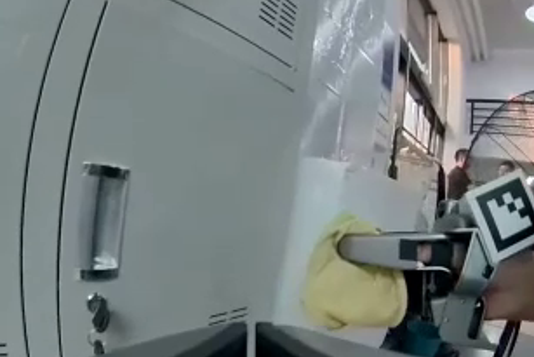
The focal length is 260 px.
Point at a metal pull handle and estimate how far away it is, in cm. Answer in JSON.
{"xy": [101, 222], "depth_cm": 22.3}
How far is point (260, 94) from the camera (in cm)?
32.2
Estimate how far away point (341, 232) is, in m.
0.251
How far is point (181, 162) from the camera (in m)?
0.268
